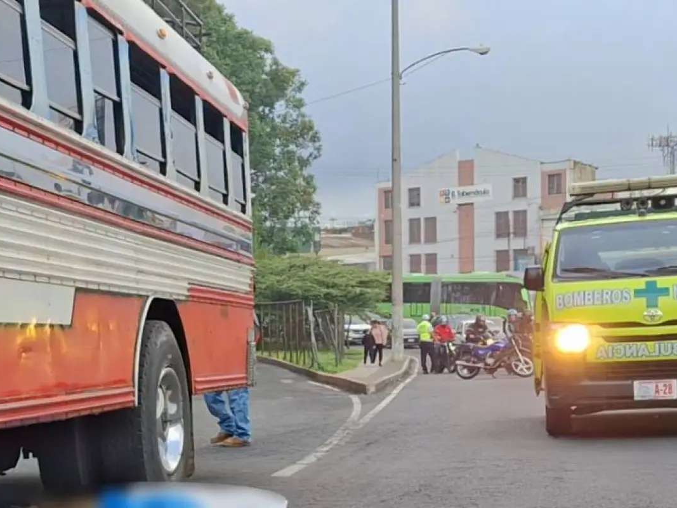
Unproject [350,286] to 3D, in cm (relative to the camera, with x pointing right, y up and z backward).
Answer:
(41, -110, -3881)

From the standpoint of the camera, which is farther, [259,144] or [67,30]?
[259,144]

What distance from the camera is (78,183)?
5951mm

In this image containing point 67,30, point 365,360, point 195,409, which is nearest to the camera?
point 67,30

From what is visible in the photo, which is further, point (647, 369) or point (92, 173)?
point (647, 369)

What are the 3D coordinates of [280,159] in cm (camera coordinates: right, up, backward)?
(-234, 381, -4614)

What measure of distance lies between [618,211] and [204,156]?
510cm

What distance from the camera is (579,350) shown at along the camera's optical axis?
10413mm

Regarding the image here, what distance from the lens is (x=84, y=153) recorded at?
19.8ft

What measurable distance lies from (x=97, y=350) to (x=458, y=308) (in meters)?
52.0

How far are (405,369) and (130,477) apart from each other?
21.5m

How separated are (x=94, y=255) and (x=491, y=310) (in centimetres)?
5143

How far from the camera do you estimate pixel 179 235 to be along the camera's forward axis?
780 centimetres

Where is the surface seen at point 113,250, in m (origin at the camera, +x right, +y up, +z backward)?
(-1.26, 0.02, -6.43)

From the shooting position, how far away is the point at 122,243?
659cm

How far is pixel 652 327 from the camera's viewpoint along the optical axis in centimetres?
1030

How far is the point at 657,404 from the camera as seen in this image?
34.3 ft

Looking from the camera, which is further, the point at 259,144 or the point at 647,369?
the point at 259,144

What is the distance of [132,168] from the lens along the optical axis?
6.84 meters

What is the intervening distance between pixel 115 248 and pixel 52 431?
1137 mm

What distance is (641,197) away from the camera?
39.3ft

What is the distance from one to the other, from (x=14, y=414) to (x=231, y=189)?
15.9 ft

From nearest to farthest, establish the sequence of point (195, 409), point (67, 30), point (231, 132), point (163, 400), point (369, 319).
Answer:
point (67, 30) < point (163, 400) < point (231, 132) < point (195, 409) < point (369, 319)
